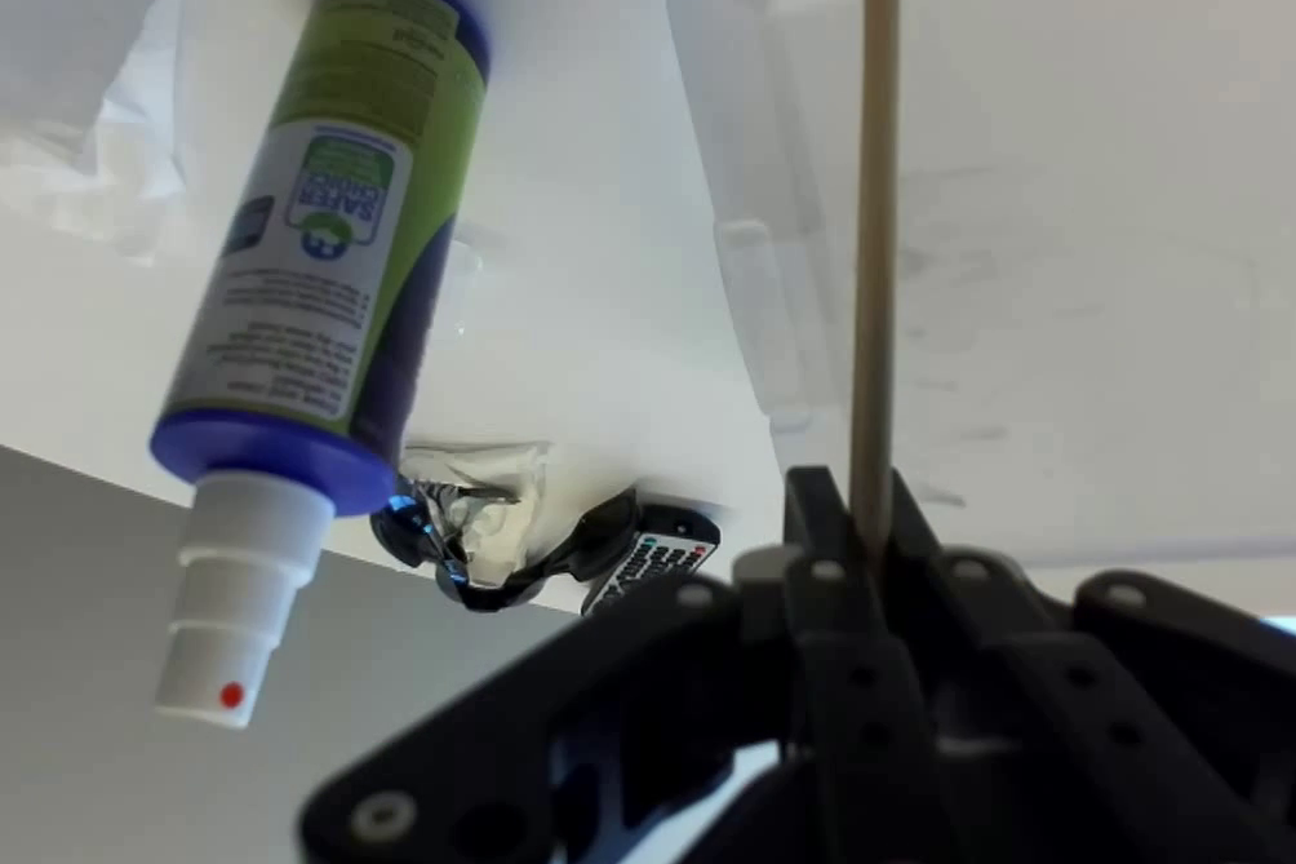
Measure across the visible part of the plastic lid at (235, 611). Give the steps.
Physical span ≈ 4.9 cm
Endpoints: (208, 721), (271, 475)
Span in pixels = √((271 - 208)² + (721 - 475)²) = 254 px
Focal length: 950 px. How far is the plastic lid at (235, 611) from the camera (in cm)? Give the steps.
Distance from the camera = focal length × physical span / span in pixels = 950 × 4.9 / 254 = 18.3 cm
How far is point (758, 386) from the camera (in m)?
0.266
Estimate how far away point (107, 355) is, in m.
0.458
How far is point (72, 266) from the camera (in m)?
0.391
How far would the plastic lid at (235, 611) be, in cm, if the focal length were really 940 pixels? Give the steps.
Distance from the camera = focal length × physical span / span in pixels = 940 × 4.9 / 254 = 18.1 cm
